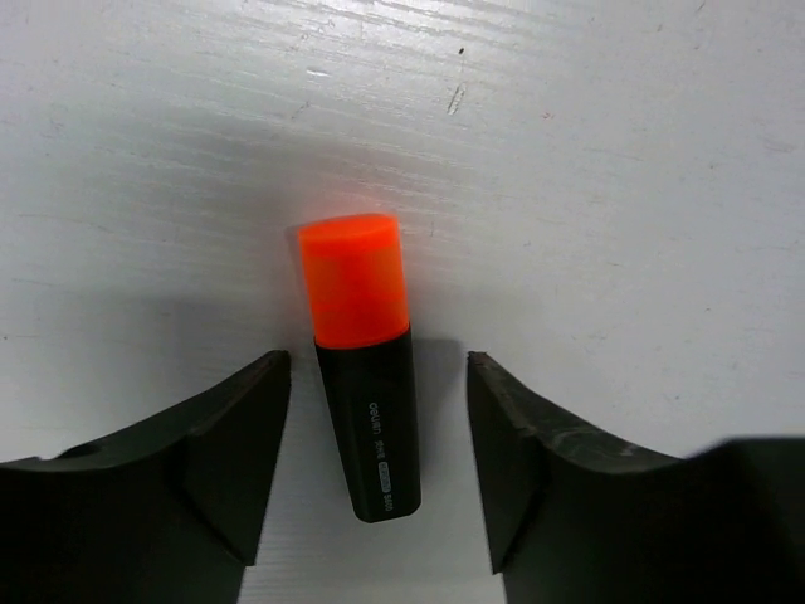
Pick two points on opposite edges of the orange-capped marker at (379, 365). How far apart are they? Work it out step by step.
Physical size ≈ 2.6 cm
Opposite edges: (322, 375), (411, 361)
Apparent size = √((411 - 322)² + (375 - 361)²) = 90 px
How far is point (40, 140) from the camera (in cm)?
11.6
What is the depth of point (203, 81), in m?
0.117
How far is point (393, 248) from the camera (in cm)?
13.0
